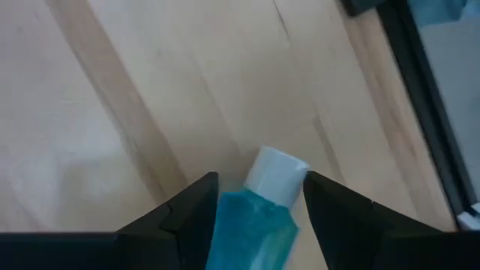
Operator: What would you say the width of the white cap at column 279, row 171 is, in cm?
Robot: 2.2cm
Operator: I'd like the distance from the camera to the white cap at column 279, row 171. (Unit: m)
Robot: 0.101m
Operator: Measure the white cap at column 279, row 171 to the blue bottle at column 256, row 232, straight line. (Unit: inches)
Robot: 1.0in
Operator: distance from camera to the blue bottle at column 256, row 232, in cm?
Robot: 9.6cm
